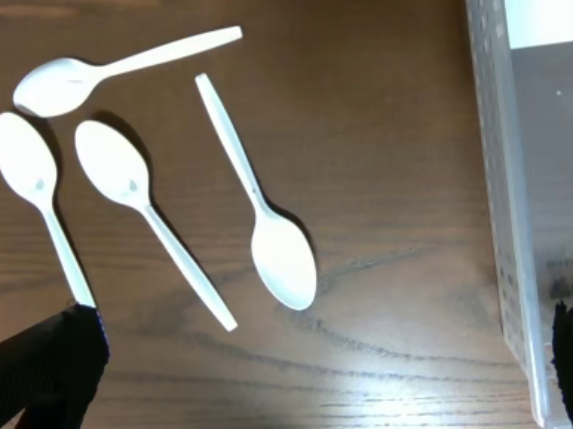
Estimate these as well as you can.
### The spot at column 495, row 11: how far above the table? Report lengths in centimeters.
About 8.3 cm.

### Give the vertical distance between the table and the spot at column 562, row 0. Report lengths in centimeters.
About 0.0 cm.

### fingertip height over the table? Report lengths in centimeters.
About 22.5 cm.

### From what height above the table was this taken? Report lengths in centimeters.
About 32.0 cm.

